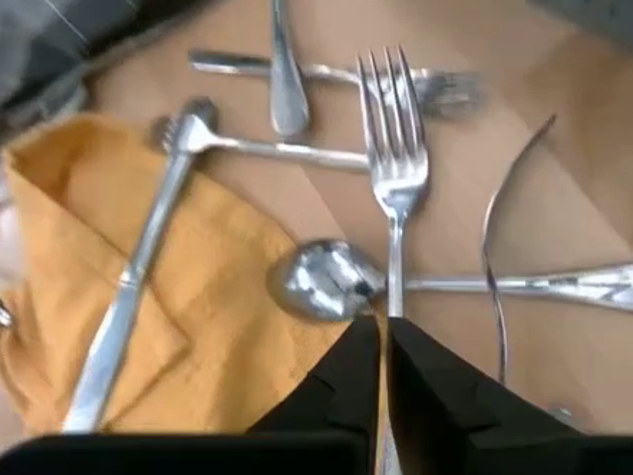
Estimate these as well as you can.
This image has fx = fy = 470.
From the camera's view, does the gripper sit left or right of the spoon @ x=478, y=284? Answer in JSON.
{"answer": "left"}
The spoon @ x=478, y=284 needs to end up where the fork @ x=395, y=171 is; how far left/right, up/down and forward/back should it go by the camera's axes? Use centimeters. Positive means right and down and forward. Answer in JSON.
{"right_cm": -3.3, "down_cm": -5.1, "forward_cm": 1.6}
